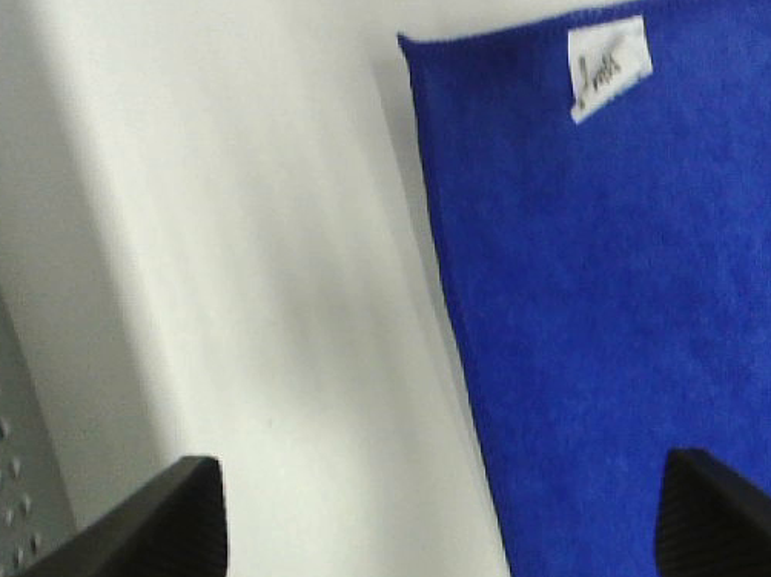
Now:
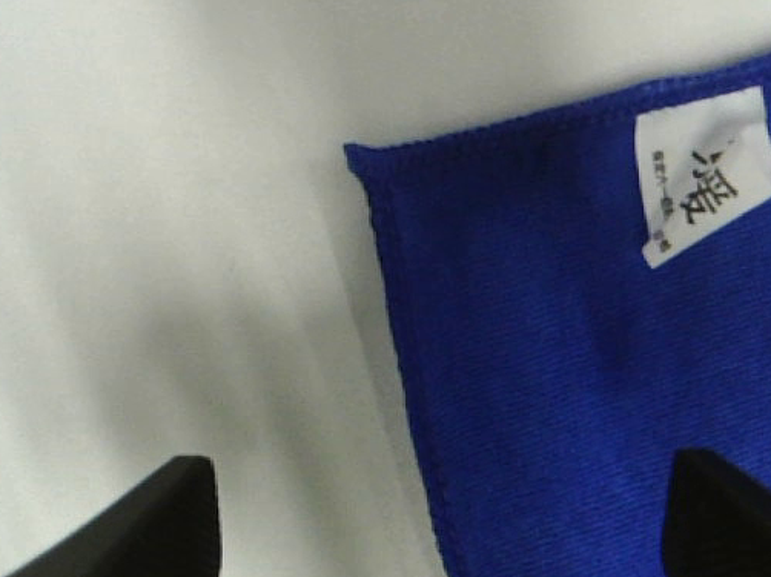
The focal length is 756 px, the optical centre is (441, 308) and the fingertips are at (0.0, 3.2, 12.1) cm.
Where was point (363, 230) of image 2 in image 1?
[405, 94]
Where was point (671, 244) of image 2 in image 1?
[586, 105]
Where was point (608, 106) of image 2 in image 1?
[551, 25]
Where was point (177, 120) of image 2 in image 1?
[294, 23]
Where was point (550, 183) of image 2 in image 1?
[516, 73]
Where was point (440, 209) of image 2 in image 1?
[451, 84]
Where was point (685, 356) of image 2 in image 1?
[601, 190]
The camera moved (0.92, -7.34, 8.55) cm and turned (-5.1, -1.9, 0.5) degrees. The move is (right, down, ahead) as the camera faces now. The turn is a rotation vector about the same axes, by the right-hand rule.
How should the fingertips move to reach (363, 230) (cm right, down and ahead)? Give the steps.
In image 1: (405, 94)
Lens distortion: small
Corrected for the turn = (405, 94) rotated by (5.1, 1.9, -0.5) degrees = (427, 20)
Parallax in y = 20 - 230 = -210 px
Pixels from centre = 20 - 308 = -288 px
Depth = (focal length * move down - pixels from centre * move ahead) / parallax = (756 * (-7.34) - (-288) * 8.55) / (-210) = (-5549.04 - (-2462.4)) / (-210) = -3086.64 / (-210) = 14.7 cm
Right of the camera = (x - centre x) * depth / focal length = (363 - 441) * 14.7 / 756 = -1.5 cm
Down from the camera = (y - centre y) * depth / focal length = (230 - 308) * 14.7 / 756 = -1.5 cm
Offset = (right, down, depth) - fingertips = (-1.5, -1.5, 14.7) - (0.0, 3.2, 12.1) = (-1.5, -4.7, 2.6) cm
If I closed now, would that point be between the fingertips? no
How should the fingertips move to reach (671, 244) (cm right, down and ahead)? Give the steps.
In image 1: (586, 105)
Lens distortion: small
Corrected for the turn = (586, 105) rotated by (5.1, 1.9, -0.5) degrees = (615, 28)
Parallax in y = 28 - 244 = -216 px
Pixels from centre = 28 - 308 = -280 px
Depth = (focal length * move down - pixels from centre * move ahead) / parallax = (756 * (-7.34) - (-280) * 8.55) / (-216) = (-5549.04 - (-2394)) / (-216) = -3155.04 / (-216) = 14.6 cm
Right of the camera = (x - centre x) * depth / focal length = (671 - 441) * 14.6 / 756 = 4.4 cm
Down from the camera = (y - centre y) * depth / focal length = (244 - 308) * 14.6 / 756 = -1.2 cm
Offset = (right, down, depth) - fingertips = (4.4, -1.2, 14.6) - (0.0, 3.2, 12.1) = (4.4, -4.4, 2.5) cm
If I closed now, would that point be between the fingertips? no
